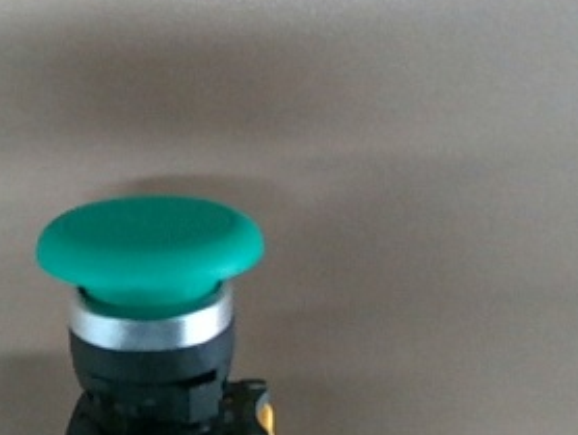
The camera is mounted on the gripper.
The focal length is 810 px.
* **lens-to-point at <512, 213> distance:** 19.0 cm.
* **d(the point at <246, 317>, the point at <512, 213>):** 6.6 cm.
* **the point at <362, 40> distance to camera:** 17.7 cm.
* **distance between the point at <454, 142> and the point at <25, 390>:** 11.8 cm.
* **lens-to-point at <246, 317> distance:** 19.2 cm.
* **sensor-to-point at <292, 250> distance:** 18.9 cm.
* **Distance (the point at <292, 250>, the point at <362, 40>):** 5.0 cm.
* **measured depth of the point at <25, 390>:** 19.3 cm.
